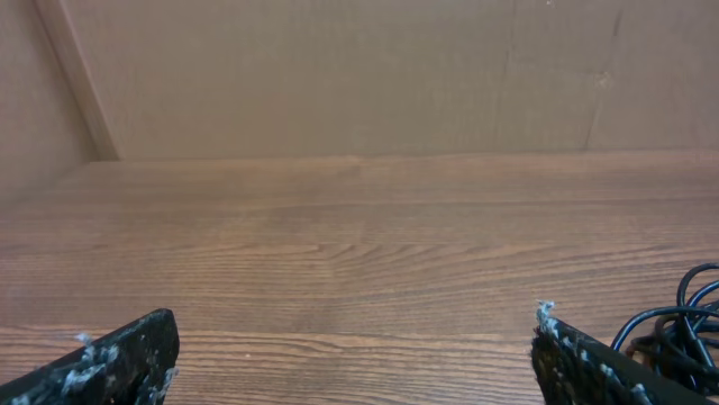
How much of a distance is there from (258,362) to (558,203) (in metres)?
0.39

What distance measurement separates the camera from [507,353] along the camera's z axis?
27.9cm

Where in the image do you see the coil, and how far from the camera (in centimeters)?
(680, 333), 25.5 centimeters

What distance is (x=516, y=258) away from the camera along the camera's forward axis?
37.4cm

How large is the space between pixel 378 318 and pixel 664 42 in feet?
1.86

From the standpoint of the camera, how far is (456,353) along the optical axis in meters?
0.28

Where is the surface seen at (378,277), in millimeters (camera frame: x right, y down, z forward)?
(16, 74, 361)

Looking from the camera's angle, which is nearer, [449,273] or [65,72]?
[449,273]

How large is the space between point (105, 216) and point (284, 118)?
0.30 meters

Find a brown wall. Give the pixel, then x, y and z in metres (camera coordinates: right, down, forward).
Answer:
(338, 68), at (-0.035, -0.208, 0.565)

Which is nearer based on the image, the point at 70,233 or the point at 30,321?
the point at 30,321

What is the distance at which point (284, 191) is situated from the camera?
1.737ft

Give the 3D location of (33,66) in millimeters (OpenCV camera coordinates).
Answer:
(-516, -212, 568)

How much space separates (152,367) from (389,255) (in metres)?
0.32

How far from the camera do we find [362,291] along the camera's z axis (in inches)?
13.57

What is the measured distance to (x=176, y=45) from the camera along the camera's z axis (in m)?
0.56

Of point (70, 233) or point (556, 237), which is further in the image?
point (70, 233)

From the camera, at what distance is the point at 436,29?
52.8 centimetres

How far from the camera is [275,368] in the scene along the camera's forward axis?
0.915ft
